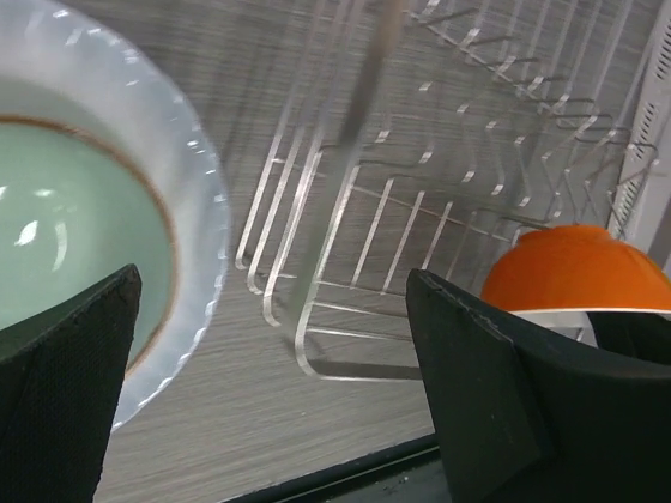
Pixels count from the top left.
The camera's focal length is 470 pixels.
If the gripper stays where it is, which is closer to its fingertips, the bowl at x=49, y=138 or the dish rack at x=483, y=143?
bowl
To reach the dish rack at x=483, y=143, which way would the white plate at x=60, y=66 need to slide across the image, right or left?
right
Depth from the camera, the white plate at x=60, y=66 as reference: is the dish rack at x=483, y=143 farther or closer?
farther
